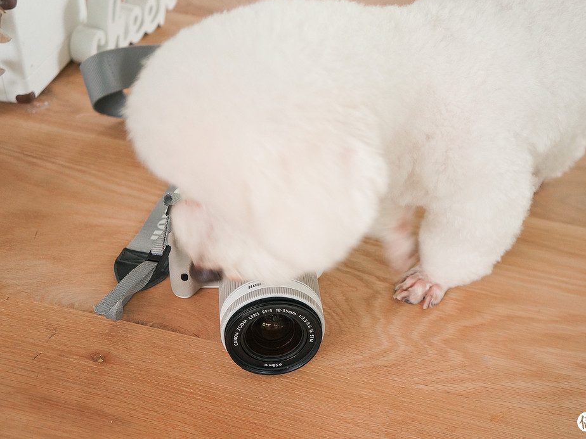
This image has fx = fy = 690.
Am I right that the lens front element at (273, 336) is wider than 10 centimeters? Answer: no
